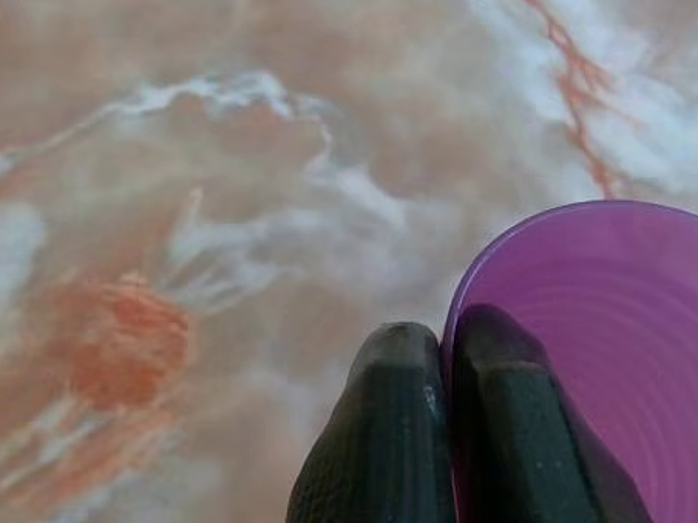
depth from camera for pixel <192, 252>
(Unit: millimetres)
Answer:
That's 207 millimetres.
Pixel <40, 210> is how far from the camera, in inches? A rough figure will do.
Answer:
Estimated at 8 inches.
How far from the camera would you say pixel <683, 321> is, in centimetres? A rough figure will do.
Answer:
12 centimetres or so.
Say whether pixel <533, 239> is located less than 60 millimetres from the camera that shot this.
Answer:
No.
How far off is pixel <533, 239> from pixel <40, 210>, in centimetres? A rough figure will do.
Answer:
It comes to 17 centimetres.
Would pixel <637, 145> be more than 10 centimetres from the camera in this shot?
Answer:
Yes.
